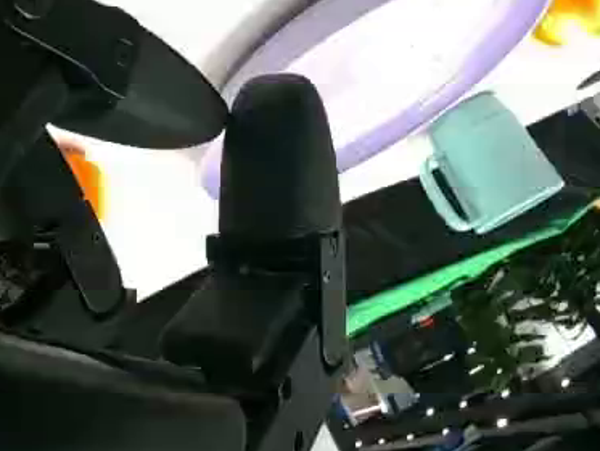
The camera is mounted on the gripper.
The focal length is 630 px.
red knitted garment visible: no
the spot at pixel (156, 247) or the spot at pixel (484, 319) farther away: spot at pixel (484, 319)
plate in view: yes
